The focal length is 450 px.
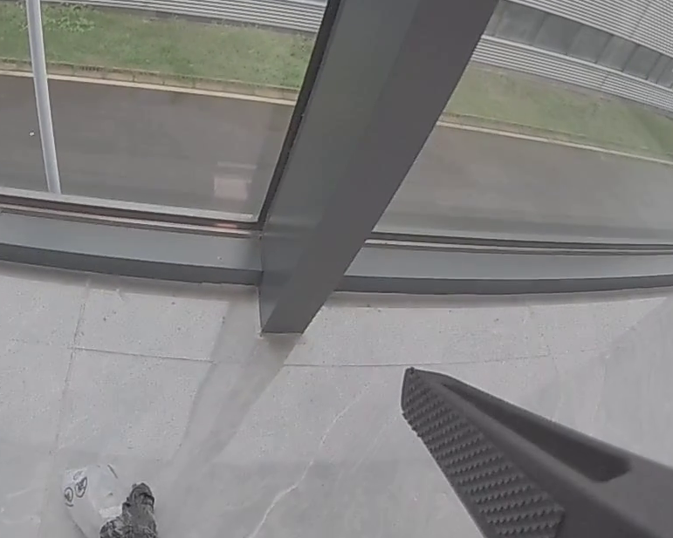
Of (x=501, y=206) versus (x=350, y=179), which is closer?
(x=350, y=179)

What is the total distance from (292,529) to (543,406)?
1.478 feet

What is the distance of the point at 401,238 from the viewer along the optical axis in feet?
2.592

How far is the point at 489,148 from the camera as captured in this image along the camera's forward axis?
2.222 ft

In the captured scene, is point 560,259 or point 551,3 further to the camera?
point 560,259

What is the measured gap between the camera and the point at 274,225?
0.628 m

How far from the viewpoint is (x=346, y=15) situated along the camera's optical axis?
40.3 centimetres

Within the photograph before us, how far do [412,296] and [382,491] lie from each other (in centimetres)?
30.8

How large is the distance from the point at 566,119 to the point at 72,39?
69.9 cm

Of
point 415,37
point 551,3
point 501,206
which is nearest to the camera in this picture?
point 415,37

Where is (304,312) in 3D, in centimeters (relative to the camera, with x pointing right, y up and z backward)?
(-4.2, -5.9, -63.5)

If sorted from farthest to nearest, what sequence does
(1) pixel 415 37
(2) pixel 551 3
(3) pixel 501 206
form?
1. (3) pixel 501 206
2. (2) pixel 551 3
3. (1) pixel 415 37

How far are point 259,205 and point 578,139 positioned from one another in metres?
0.516

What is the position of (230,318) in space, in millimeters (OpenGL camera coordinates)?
(-149, -74, -652)

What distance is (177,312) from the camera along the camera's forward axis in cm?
62.7

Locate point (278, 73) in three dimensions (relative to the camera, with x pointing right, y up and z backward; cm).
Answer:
(-6.0, 22.8, -50.2)

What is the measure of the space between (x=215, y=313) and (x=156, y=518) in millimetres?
284

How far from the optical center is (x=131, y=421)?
0.533 m

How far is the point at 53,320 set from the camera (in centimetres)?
55.0

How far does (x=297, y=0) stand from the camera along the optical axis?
1.413 feet

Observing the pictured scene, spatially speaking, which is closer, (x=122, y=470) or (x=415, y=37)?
(x=415, y=37)

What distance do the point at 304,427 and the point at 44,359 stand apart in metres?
0.355

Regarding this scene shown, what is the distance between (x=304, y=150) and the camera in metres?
0.529
